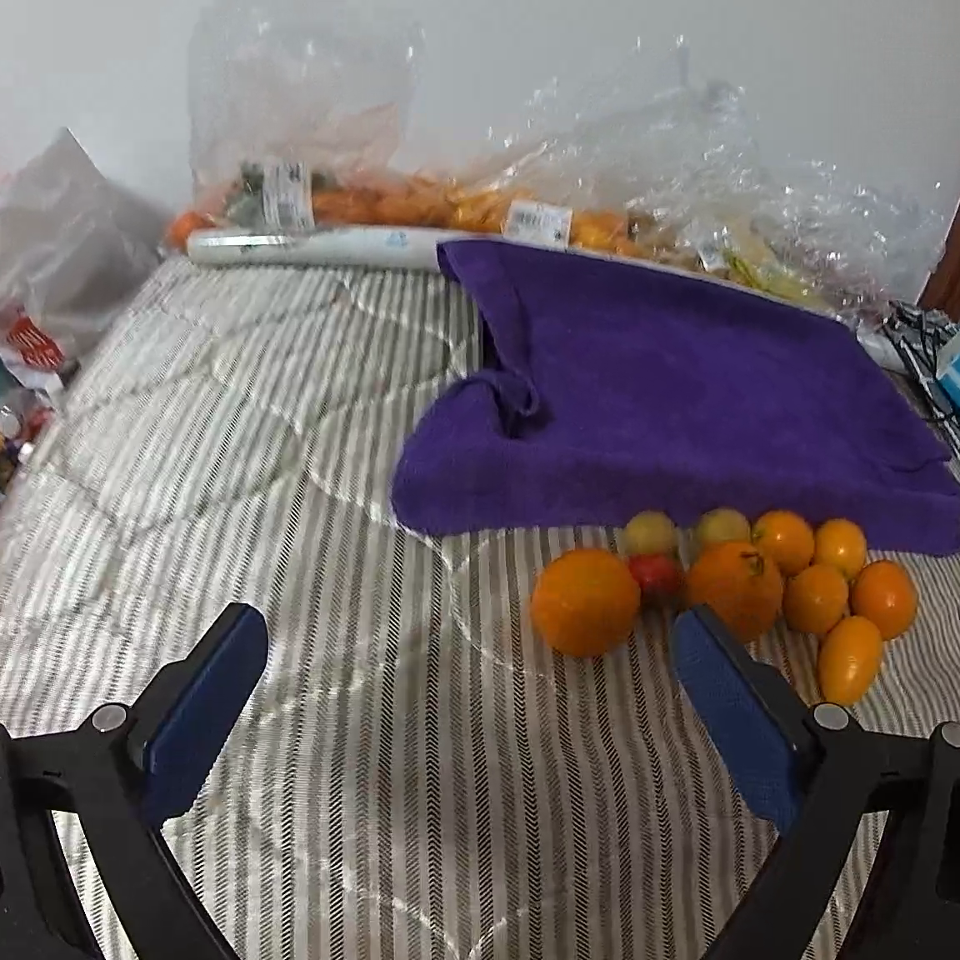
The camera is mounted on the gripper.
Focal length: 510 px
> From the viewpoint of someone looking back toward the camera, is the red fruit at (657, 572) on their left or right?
Left.
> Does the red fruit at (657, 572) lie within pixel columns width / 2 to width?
Yes.
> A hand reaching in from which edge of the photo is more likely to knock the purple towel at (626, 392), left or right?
Right.
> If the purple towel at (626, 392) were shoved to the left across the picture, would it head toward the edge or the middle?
The middle.
